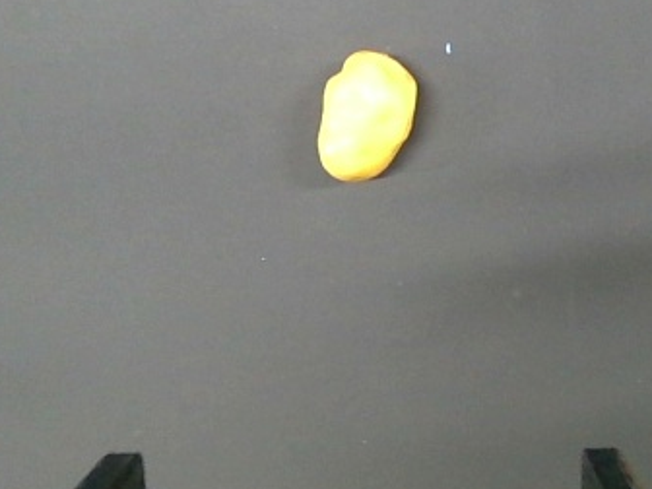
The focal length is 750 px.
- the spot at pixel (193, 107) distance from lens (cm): 58.4
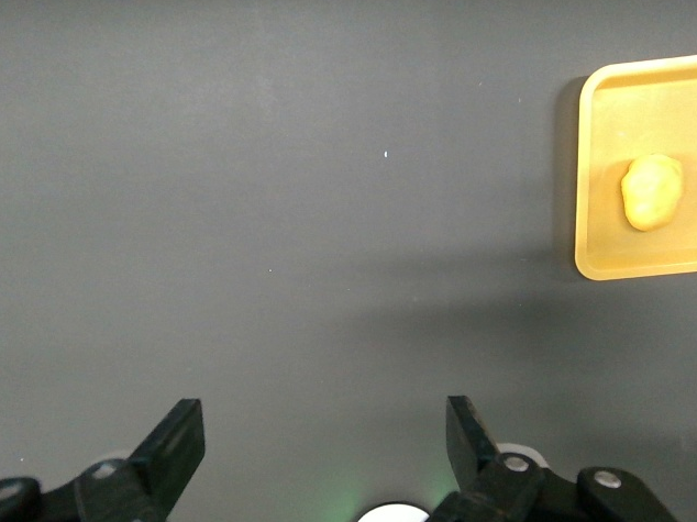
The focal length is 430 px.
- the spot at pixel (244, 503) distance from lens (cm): 69.6
